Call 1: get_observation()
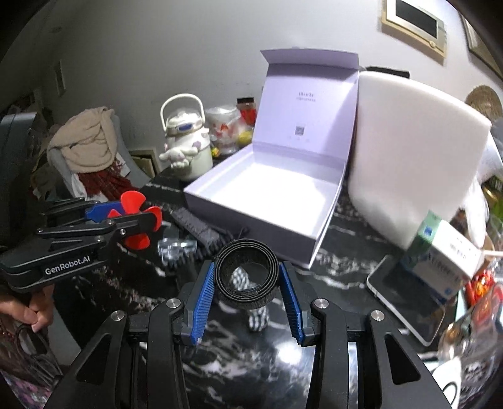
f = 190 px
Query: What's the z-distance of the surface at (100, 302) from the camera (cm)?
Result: 21.2
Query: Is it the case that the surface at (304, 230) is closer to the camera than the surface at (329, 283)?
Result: no
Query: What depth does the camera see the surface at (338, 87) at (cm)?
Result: 31.6
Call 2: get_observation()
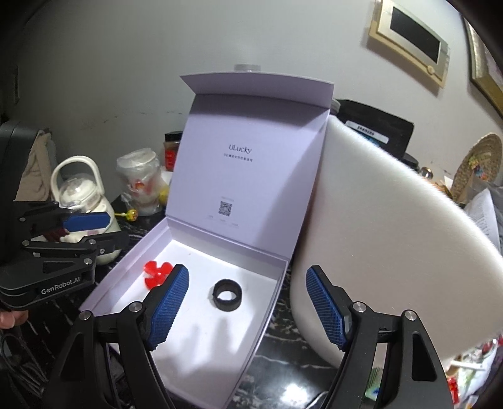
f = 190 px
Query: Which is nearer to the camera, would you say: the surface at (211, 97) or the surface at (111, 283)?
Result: surface at (111, 283)
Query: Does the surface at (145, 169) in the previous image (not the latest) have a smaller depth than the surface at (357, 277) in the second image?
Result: no
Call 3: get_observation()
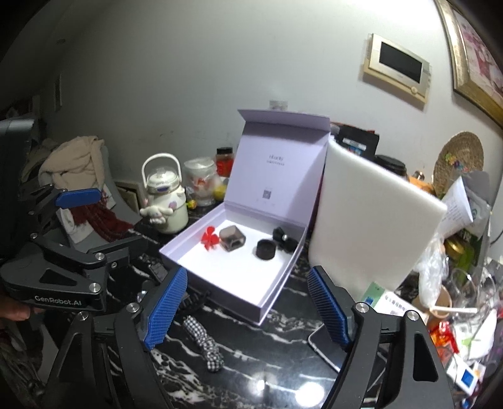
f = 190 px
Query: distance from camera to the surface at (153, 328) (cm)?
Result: 6.6
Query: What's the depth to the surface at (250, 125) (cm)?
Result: 47.4
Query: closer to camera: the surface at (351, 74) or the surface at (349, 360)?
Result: surface at (349, 360)
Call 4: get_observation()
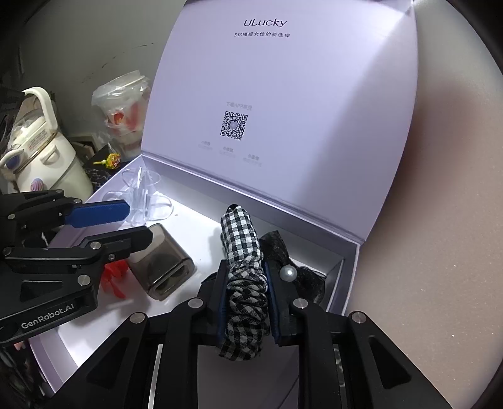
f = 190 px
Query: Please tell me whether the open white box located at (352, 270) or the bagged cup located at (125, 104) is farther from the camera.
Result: bagged cup
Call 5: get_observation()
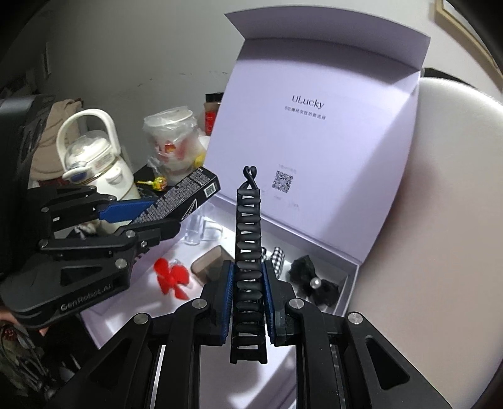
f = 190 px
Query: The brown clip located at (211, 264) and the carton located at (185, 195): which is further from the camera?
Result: brown clip
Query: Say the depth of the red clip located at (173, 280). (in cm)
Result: 19.5
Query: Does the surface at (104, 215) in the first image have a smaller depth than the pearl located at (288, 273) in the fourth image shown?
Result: no
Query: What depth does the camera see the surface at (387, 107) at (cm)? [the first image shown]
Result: 19.4
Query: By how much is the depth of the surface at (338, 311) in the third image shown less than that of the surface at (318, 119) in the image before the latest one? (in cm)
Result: 3.0
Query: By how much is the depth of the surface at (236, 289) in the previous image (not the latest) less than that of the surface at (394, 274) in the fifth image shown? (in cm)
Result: 3.5
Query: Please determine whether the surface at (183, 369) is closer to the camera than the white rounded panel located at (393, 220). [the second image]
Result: no
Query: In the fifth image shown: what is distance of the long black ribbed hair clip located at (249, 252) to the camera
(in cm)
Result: 11.1
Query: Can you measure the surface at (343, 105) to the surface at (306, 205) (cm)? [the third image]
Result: 36.4
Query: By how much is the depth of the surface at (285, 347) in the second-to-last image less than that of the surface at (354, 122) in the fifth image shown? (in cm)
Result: 3.0
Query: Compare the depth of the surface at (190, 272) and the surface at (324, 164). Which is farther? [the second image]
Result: surface at (190, 272)
